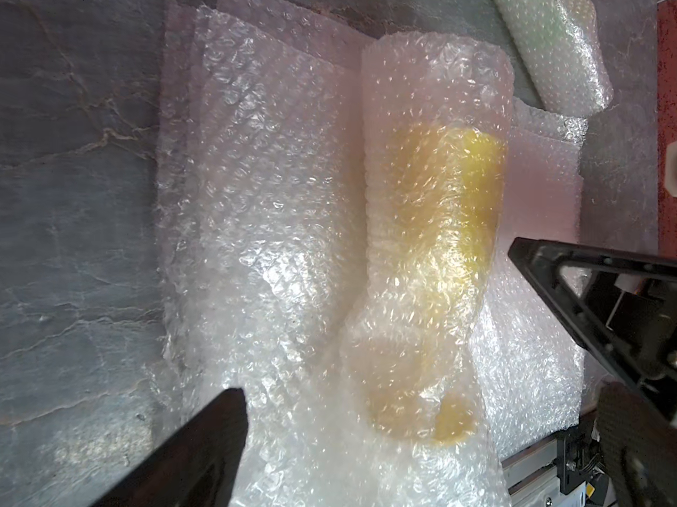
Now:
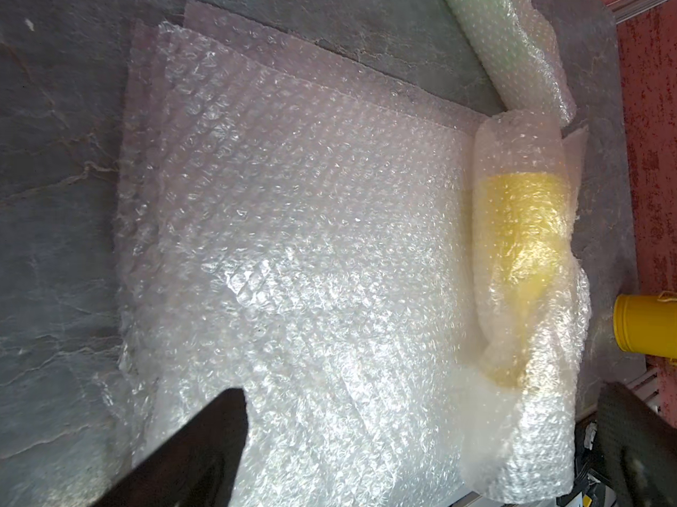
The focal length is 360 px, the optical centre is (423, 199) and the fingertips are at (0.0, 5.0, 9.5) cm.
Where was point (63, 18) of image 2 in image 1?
out of view
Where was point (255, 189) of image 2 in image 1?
[290, 181]
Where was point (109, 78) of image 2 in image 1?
[128, 41]
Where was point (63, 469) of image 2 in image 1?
[84, 434]
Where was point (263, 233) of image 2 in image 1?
[298, 226]
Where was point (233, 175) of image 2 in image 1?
[268, 166]
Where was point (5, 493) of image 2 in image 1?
[28, 454]
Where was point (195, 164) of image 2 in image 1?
[232, 156]
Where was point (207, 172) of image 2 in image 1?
[244, 163]
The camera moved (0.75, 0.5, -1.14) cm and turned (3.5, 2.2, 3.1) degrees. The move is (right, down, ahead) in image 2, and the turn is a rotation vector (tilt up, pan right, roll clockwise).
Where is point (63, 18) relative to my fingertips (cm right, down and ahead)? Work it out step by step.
Same point in image 1: out of view, so can't triangulate
Depth by eye ≈ 19.6 cm
Right of the camera ≈ -19.7 cm
Down from the camera ≈ -9.3 cm
Offset = (right, down, depth) - fingertips = (-19.7, -9.3, 19.6) - (0.0, 5.0, 9.5) = (-19.7, -14.3, 10.1) cm
If I closed now, would that point be between the fingertips? no
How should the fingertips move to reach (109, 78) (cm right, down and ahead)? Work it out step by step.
Same point in image 1: (128, 41)
Lens distortion: small
Corrected for the turn = (128, 41) rotated by (-3.5, -2.2, -3.1) degrees = (104, 78)
Disparity in x = 104 - 109 = -5 px, too small to triangulate
Depth by eye ≈ 20.5 cm
Right of the camera ≈ -18.0 cm
Down from the camera ≈ -6.5 cm
Offset = (right, down, depth) - fingertips = (-18.0, -6.5, 20.5) - (0.0, 5.0, 9.5) = (-18.0, -11.5, 11.0) cm
If I closed now, would that point be between the fingertips? no
